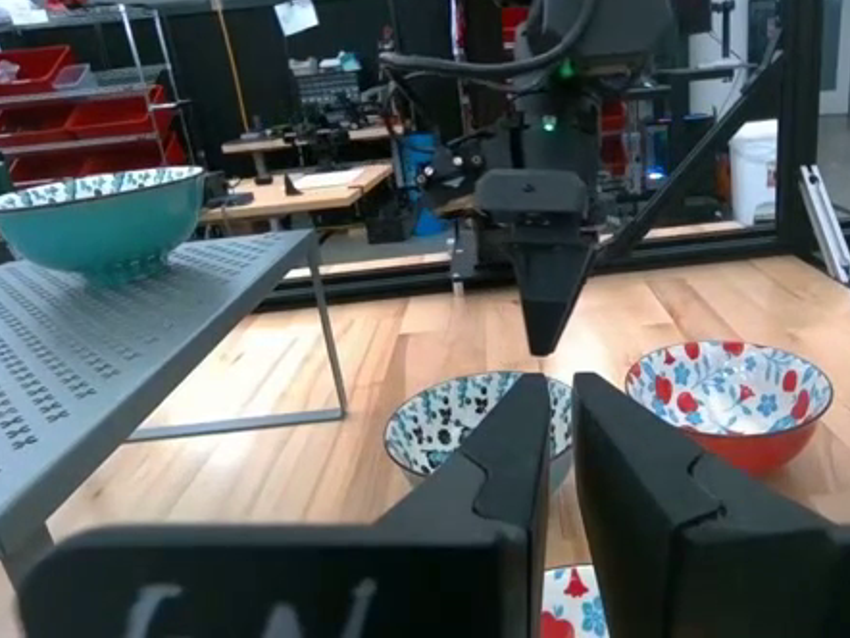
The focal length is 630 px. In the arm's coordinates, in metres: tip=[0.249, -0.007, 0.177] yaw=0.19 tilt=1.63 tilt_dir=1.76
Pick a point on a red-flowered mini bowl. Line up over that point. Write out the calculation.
Red-flowered mini bowl: at (735, 391)
Where the gripper would land: below the image
Error right in the image ~ 0.133 m
Error up in the image ~ 0.293 m
Image right, in the arm's axes = (cos(yaw), sin(yaw)) = (cos(0.19), sin(0.19)) = (0.982, 0.189)
Image up, in the arm's axes = (-sin(yaw), cos(yaw)) = (-0.189, 0.982)
Move = error right * image right + error up * image up = 0.133 * (0.982, 0.189) + 0.293 * (-0.189, 0.982) = (0.075, 0.313) m
Goal = tip + move = (0.249, -0.007) + (0.075, 0.313) = (0.324, 0.306) m
Length of the move = sqrt(0.075**2 + 0.313**2) = 0.322 m
Already lined up (within 0.02 m)? 0.322 >= 0.02, so no
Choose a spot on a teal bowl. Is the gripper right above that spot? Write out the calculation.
Teal bowl: at (99, 225)
Where the gripper would land: below the image
Error right in the image ~ -0.232 m
Error up in the image ~ 0.229 m
Image right, in the arm's axes = (cos(yaw), sin(yaw)) = (cos(0.19), sin(0.19)) = (0.982, 0.189)
Image up, in the arm's axes = (-sin(yaw), cos(yaw)) = (-0.189, 0.982)
Move = error right * image right + error up * image up = -0.232 * (0.982, 0.189) + 0.229 * (-0.189, 0.982) = (-0.271, 0.181) m
Goal = tip + move = (0.249, -0.007) + (-0.271, 0.181) = (-0.022, 0.174) m
Length of the move = sqrt((-0.271)**2 + 0.181**2) = 0.326 m
Lined up (within 0.02 m)? 0.326 >= 0.02, so no
